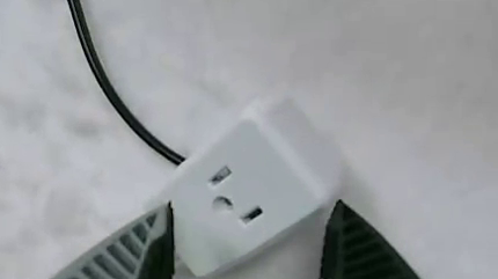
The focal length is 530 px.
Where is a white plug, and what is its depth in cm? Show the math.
Pixel: (239, 195)
Edges: (217, 140), (281, 237)
Apparent size = sqrt((281 - 217)^2 + (237 - 140)^2) = 116 px
Physical size ≈ 2.8 cm
Depth = focal length * physical size / apparent size = 530 * 2.8 / 116 = 12.8 cm
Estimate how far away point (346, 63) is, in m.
0.132
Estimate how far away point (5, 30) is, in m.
0.175
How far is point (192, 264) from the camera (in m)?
0.144
